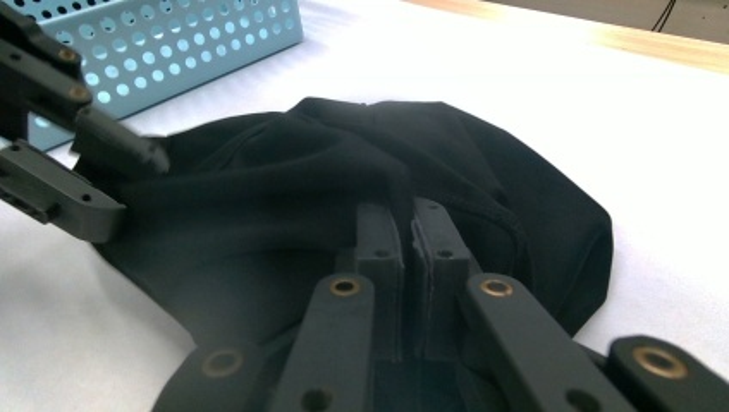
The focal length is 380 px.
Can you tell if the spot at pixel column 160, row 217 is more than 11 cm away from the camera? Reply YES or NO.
YES
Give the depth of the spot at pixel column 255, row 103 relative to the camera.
31 cm
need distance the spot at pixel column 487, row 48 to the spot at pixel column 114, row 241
31 cm
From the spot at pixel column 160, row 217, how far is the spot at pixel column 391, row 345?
11 cm
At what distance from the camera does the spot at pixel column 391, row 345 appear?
8 cm
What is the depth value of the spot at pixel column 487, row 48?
33 cm
